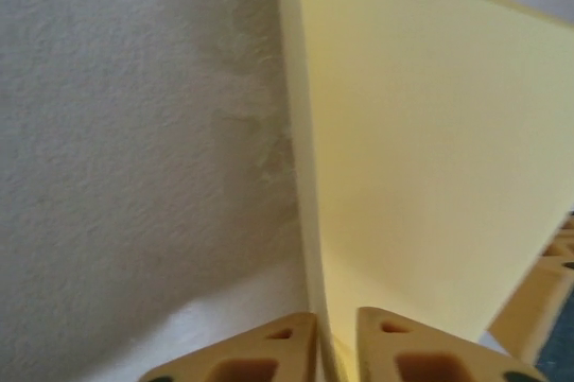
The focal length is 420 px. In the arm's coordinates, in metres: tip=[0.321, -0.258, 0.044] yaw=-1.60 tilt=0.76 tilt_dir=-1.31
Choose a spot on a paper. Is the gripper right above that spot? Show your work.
Paper: at (457, 114)
Where the gripper would land: (269, 283)
Offset right in the image ~ 0.044 m
Offset up in the image ~ 0.044 m
Image right, in the arm's axes = (cos(yaw), sin(yaw)) = (cos(-1.60), sin(-1.60)) = (-0.029, -1.000)
Image up, in the arm's axes = (-sin(yaw), cos(yaw)) = (1.000, -0.029)
Move = offset right * image right + offset up * image up = 0.044 * (-0.029, -1.000) + 0.044 * (1.000, -0.029) = (0.043, -0.045) m
New position = tip + move = (0.321, -0.258) + (0.043, -0.045) = (0.364, -0.303) m
Distance to move = sqrt(0.043**2 + (-0.045)**2) = 0.062 m
Lined up (within 0.02 m)? 0.062 >= 0.02, so no
